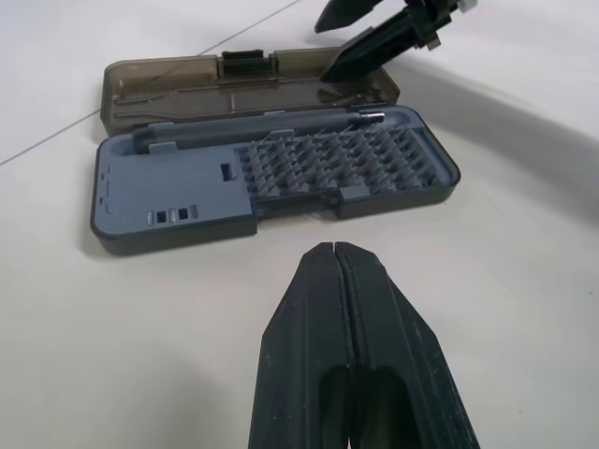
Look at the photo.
measured depth of the point at (250, 186): 194 millimetres
depth reading for the point at (212, 130): 208 millimetres
the point at (339, 219) depth: 205 millimetres
the point at (243, 13) range from camera: 355 millimetres
